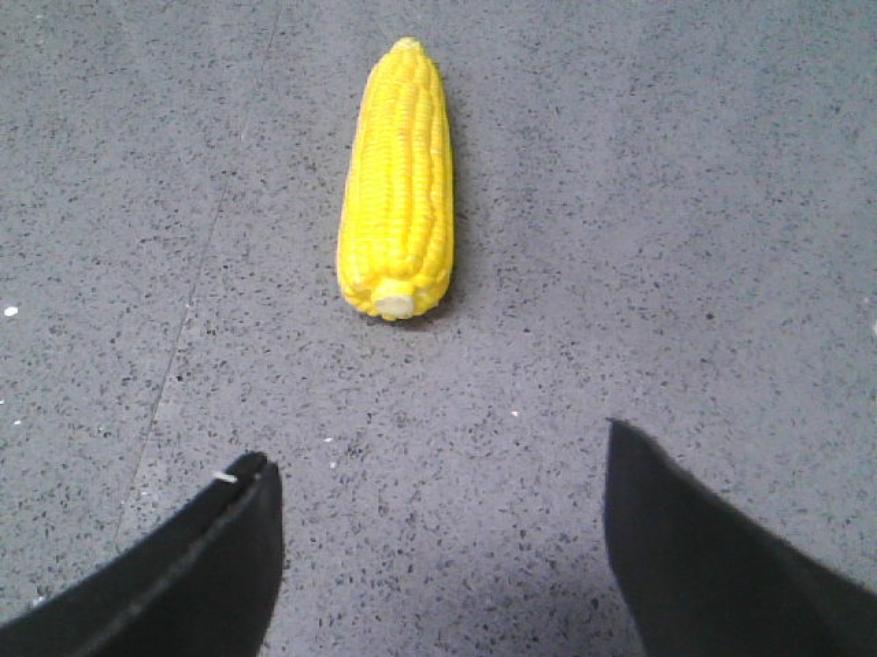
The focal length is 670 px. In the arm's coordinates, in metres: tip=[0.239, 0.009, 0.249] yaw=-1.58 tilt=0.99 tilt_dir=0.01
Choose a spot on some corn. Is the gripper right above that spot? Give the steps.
Corn: pixel (393, 263)
Going straight down, the gripper lands at: (465, 652)
Gap right in the picture ~ -0.022 m
Gap up in the picture ~ 0.134 m
Picture right, in the arm's axes = (cos(yaw), sin(yaw)) = (cos(-1.58), sin(-1.58)) = (-0.009, -1.000)
Picture up, in the arm's axes = (-sin(yaw), cos(yaw)) = (1.000, -0.009)
Move = gap right * picture right + gap up * picture up = -0.022 * (-0.009, -1.000) + 0.134 * (1.000, -0.009) = (0.134, 0.021) m
Target = tip + move = (0.239, 0.009) + (0.134, 0.021) = (0.373, 0.030) m
Length of the move = sqrt(0.134**2 + 0.021**2) = 0.136 m
Lined up (within 0.02 m)? 0.136 >= 0.02, so no
